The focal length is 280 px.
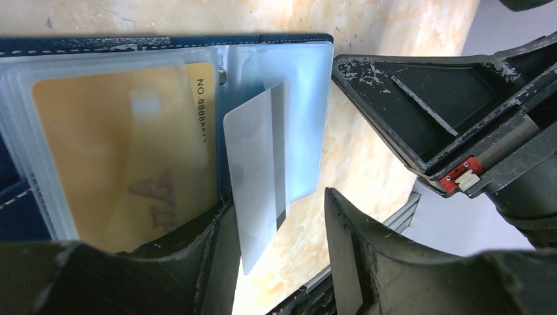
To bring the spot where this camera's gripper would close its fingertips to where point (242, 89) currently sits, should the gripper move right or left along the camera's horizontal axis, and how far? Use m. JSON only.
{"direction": "left", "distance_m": 0.018}

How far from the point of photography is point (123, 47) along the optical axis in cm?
8.3

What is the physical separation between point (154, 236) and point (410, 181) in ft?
1.243

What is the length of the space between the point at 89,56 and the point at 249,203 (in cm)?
8.6

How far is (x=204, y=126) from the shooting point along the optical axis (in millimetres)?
108

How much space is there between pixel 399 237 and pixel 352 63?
0.107 metres

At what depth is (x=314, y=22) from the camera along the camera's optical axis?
0.144 m

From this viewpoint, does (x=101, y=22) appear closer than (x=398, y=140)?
Yes

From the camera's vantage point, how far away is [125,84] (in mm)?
83

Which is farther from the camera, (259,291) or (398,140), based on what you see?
(259,291)

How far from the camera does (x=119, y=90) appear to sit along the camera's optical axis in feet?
0.271

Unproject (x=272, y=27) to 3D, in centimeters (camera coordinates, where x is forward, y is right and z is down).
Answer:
(12.4, -0.5, -5.7)

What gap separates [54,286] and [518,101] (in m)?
0.174

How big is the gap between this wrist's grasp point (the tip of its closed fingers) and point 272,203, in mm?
12

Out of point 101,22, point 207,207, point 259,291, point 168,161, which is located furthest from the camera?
point 259,291

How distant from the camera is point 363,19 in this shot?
17.5 cm

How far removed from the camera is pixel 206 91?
0.342ft

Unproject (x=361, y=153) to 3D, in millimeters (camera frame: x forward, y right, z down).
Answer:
(245, 67, -3)

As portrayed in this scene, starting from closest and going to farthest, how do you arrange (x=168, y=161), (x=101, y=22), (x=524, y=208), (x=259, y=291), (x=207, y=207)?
1. (x=101, y=22)
2. (x=168, y=161)
3. (x=207, y=207)
4. (x=524, y=208)
5. (x=259, y=291)

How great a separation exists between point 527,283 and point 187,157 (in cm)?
9.9

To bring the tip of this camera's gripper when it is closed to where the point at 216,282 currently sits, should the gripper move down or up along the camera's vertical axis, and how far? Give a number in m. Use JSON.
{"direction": "down", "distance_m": 0.021}

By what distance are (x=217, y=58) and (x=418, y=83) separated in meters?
0.106

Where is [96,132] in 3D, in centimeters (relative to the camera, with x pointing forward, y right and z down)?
(8.1, -5.4, -0.7)

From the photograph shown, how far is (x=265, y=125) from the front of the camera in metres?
0.130

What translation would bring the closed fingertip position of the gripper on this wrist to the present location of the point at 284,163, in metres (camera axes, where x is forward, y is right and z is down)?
(0.009, 0.001, -0.016)

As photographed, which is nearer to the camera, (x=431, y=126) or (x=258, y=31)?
(x=258, y=31)

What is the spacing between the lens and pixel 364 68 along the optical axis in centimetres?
15.7
